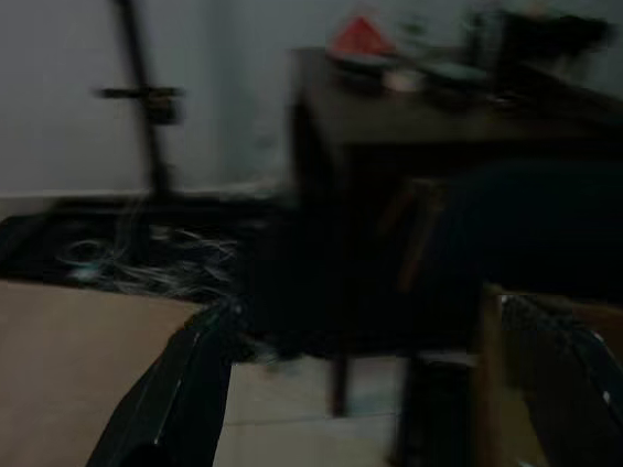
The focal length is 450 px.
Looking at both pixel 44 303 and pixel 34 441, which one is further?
pixel 44 303

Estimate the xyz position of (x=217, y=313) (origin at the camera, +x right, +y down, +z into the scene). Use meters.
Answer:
(-0.020, 0.017, 0.096)

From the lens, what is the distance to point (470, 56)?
1015 millimetres

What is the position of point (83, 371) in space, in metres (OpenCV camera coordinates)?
(-0.137, 0.083, 0.276)

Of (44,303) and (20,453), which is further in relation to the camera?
(44,303)

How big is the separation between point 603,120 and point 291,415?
86.1 cm

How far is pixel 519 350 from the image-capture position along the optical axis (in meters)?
0.09

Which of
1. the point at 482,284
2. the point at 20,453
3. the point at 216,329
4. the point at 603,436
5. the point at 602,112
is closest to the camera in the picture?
the point at 603,436

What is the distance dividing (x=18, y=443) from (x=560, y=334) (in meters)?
0.27

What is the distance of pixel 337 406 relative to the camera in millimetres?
1003

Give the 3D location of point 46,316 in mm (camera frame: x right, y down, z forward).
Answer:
(-183, 58, 320)

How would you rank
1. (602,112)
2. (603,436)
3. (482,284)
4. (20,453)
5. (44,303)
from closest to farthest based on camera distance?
1. (603,436)
2. (20,453)
3. (44,303)
4. (482,284)
5. (602,112)

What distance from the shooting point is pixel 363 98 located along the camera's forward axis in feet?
2.99

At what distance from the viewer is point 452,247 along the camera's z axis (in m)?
0.56

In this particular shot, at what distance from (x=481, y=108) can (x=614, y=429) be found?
2.875 feet

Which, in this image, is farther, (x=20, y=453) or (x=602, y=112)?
(x=602, y=112)

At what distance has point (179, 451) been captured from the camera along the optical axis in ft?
0.23

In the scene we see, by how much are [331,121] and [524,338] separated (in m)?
0.74

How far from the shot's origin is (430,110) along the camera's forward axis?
0.84 meters

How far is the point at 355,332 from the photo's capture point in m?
0.90

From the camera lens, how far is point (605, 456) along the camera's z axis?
6.8 centimetres
